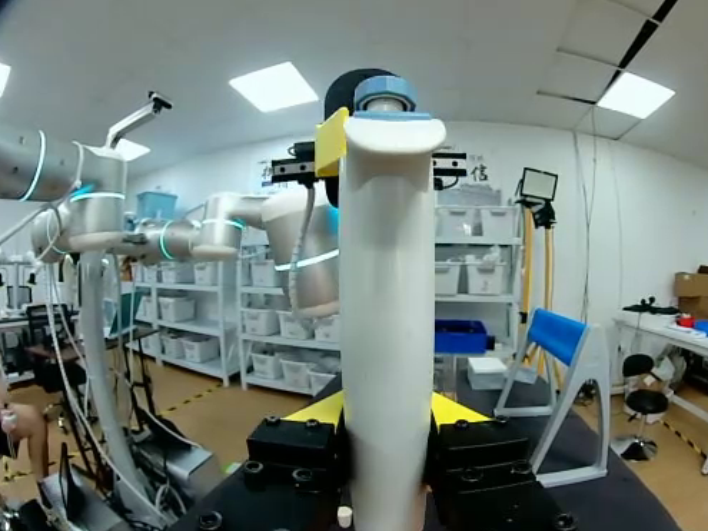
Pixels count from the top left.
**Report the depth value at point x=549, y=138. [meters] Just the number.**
2.35

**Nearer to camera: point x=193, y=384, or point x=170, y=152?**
point x=193, y=384

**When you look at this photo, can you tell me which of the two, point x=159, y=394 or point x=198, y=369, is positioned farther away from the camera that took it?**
point x=198, y=369

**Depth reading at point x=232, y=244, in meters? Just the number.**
0.78

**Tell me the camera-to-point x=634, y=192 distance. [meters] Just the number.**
2.05

